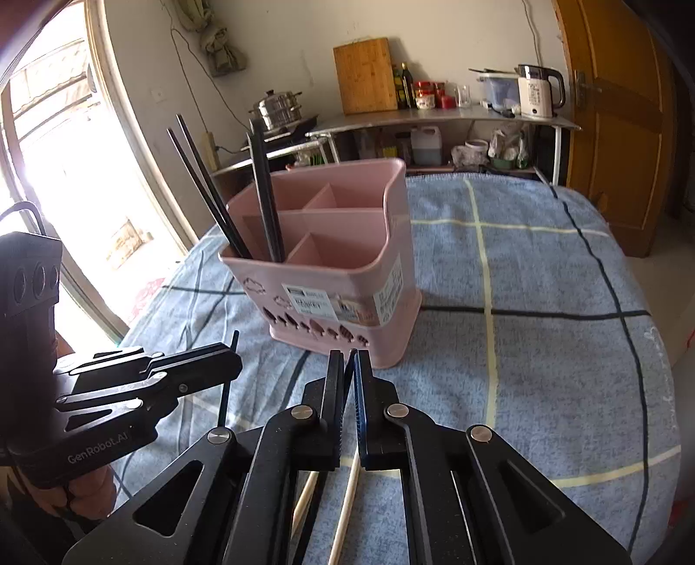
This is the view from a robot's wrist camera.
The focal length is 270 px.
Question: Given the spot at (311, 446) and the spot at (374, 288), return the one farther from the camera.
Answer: spot at (374, 288)

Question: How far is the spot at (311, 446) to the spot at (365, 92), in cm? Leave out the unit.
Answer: 153.6

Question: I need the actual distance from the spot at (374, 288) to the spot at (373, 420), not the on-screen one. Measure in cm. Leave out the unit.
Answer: 9.5

